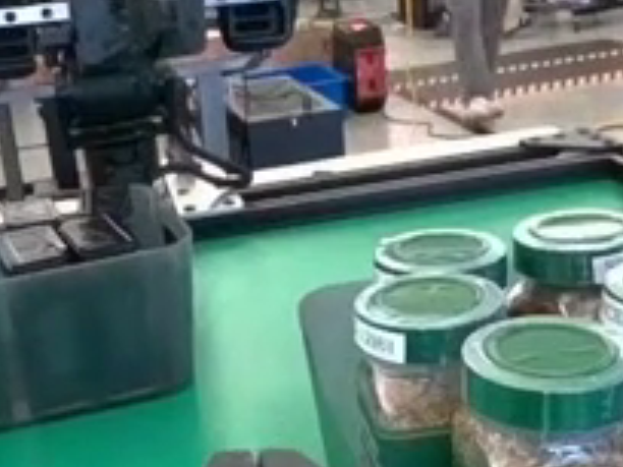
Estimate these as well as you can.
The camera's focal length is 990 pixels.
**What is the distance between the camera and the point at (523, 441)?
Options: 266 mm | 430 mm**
266 mm

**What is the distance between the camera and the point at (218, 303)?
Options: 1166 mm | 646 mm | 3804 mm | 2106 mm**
646 mm

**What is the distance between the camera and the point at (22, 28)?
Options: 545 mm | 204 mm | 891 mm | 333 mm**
545 mm

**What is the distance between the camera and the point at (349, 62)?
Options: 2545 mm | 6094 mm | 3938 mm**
3938 mm

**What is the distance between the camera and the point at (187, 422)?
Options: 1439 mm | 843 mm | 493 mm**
493 mm

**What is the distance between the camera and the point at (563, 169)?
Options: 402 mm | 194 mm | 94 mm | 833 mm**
833 mm

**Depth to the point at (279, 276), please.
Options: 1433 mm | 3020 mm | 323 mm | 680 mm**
680 mm

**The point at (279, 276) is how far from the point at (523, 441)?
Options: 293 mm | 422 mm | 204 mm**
422 mm

